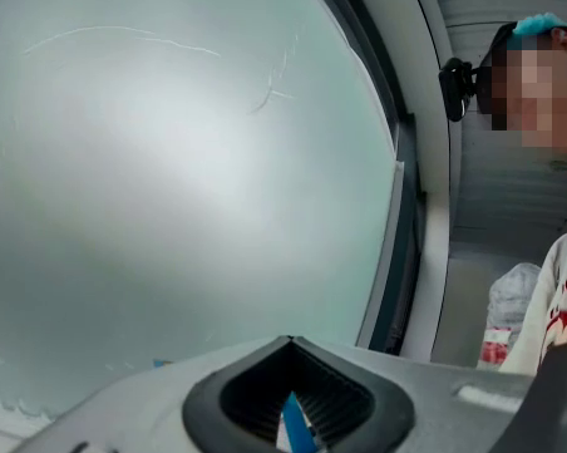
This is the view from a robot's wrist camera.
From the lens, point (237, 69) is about 267 mm away.
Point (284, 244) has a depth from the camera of 358 mm.
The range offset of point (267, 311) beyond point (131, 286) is 154 mm.
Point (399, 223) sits 870 mm from the camera.
